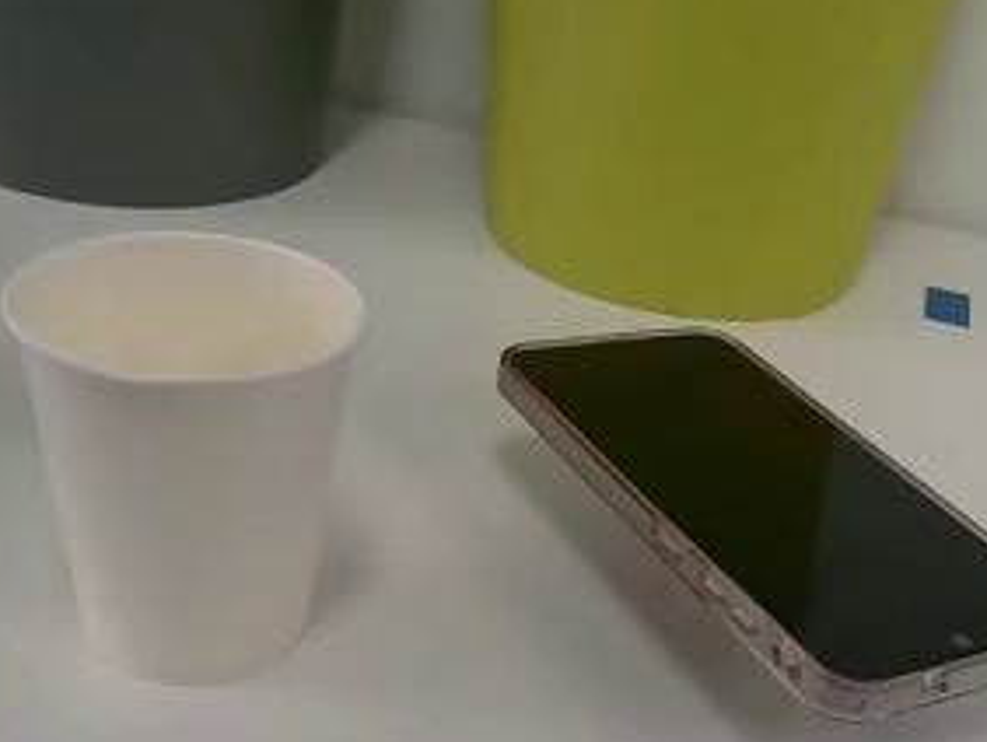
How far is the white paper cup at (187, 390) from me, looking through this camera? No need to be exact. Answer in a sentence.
The camera's distance to the white paper cup at (187, 390) comes out to 26 centimeters.
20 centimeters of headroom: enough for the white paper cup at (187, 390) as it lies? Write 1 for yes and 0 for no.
1
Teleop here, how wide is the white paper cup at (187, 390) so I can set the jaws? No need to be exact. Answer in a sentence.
The estimated width of the white paper cup at (187, 390) is 6 centimeters.
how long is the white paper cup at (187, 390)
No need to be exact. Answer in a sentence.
The span of the white paper cup at (187, 390) along its longest direction is 10 centimeters.
